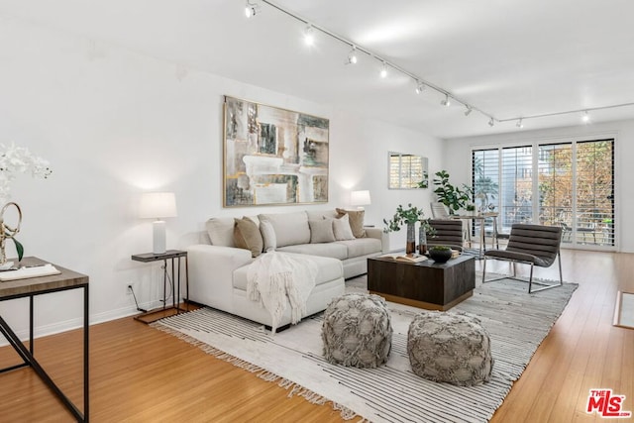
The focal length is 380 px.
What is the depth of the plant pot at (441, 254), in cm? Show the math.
Endpoints: (428, 254), (452, 254)
Physical size ≈ 23.9 cm
Size in pixels = 452 - 428 = 24 px
Distance from the camera = focal length * physical size / size in pixels = 380 * 23.9 / 24 = 378.4 cm
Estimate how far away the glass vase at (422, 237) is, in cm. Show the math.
Endpoints: (422, 224), (422, 254)
Physical size ≈ 33.4 cm
Size in pixels = 254 - 224 = 30 px
Distance from the camera = focal length * physical size / size in pixels = 380 * 33.4 / 30 = 423.1 cm
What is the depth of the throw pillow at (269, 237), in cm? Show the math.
Endpoints: (265, 219), (271, 251)
Physical size ≈ 36.7 cm
Size in pixels = sqrt((271 - 265)^2 + (251 - 219)^2) = 33 px
Distance from the camera = focal length * physical size / size in pixels = 380 * 36.7 / 33 = 422.6 cm
